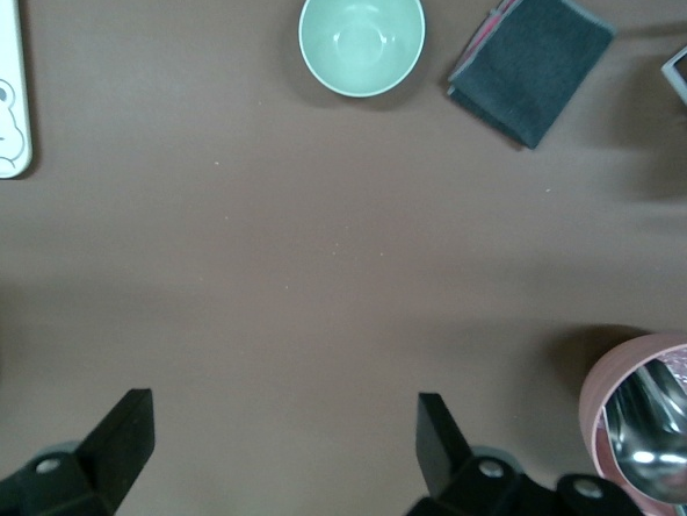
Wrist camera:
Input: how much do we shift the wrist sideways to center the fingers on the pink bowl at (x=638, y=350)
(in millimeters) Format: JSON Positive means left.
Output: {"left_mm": -331}
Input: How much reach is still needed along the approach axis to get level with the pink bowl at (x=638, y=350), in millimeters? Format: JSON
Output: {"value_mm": 267}
